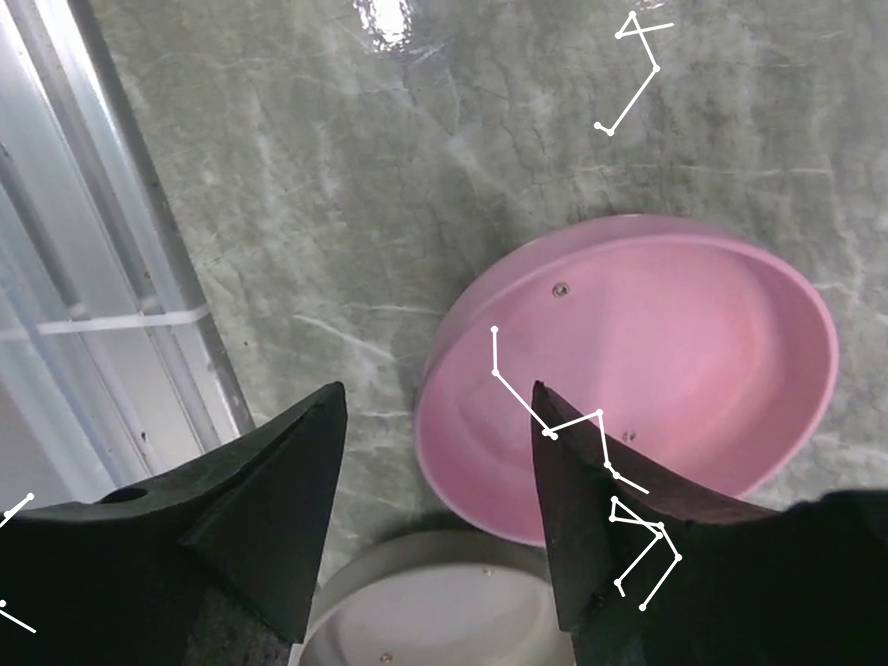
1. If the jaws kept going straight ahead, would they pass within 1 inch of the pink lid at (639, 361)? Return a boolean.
False
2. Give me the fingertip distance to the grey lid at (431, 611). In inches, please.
5.5 inches.
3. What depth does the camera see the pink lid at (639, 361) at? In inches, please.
6.6 inches.
